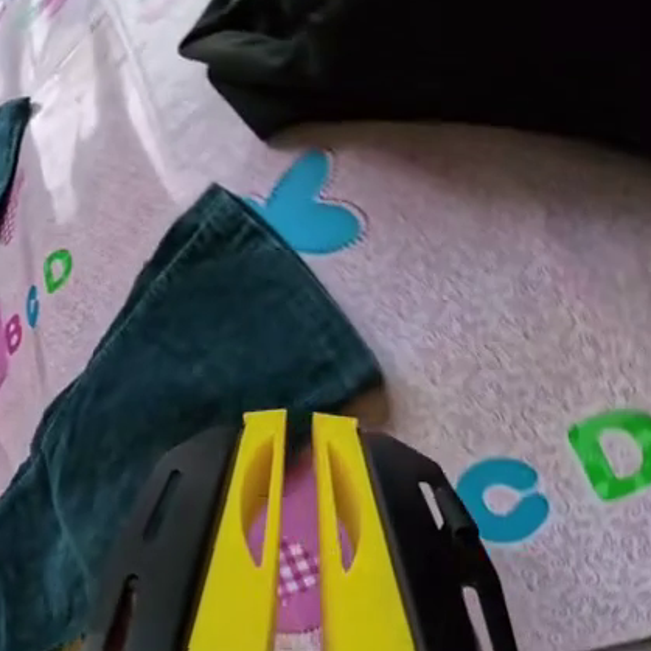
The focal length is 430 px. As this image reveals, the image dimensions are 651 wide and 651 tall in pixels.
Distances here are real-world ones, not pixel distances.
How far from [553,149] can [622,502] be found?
0.639 feet

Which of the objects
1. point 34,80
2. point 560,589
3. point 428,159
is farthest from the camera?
point 34,80

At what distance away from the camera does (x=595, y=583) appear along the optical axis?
0.179 metres

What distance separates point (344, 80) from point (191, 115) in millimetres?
177

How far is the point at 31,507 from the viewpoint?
0.368 metres

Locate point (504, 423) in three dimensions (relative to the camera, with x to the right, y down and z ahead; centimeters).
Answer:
(9.6, 4.9, 21.8)

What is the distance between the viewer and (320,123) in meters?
0.294

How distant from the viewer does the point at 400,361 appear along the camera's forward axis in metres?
0.248

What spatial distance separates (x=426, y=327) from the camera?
0.245 m

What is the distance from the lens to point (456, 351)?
236mm

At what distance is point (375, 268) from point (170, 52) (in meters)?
0.314

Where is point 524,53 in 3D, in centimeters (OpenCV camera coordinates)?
(9.4, -13.2, 17.8)

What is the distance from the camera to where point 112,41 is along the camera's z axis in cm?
42.9

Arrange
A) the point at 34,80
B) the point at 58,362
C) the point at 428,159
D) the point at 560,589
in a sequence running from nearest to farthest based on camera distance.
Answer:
1. the point at 560,589
2. the point at 428,159
3. the point at 58,362
4. the point at 34,80

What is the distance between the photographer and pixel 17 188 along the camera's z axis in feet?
1.582

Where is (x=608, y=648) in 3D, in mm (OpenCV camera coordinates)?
(165, 168, 168)

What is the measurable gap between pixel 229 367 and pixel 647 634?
29.4 centimetres

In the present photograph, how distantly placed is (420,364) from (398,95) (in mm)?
152

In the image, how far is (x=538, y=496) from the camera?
203 mm

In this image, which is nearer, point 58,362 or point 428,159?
point 428,159

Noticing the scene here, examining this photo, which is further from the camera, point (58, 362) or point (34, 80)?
point (34, 80)

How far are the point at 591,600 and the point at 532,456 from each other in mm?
88
